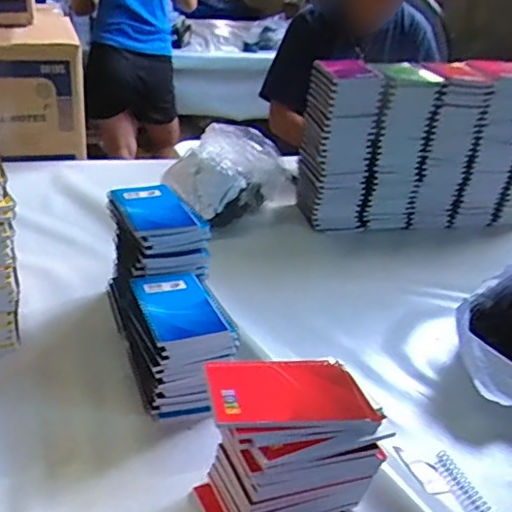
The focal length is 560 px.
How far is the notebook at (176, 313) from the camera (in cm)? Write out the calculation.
Endpoints: (131, 281), (233, 343)
True span ≈ 13.7 cm
Span in the image = sqrt((233 - 131)^2 + (343 - 281)^2) = 119 px
Distance = focal length * true span / span in the image = 560 * 13.7 / 119 = 64.5 cm
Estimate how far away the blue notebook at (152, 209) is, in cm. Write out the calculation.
Endpoints: (108, 194), (209, 235)
True span ≈ 14.3 cm
Span in the image = sqrt((209 - 108)^2 + (235 - 194)^2) = 109 px
Distance = focal length * true span / span in the image = 560 * 14.3 / 109 = 73.5 cm
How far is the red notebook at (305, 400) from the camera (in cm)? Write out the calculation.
Endpoints: (211, 410), (382, 415)
True span ≈ 15.2 cm
Span in the image = sqrt((382 - 211)^2 + (415 - 410)^2) = 171 px
Distance = focal length * true span / span in the image = 560 * 15.2 / 171 = 49.8 cm
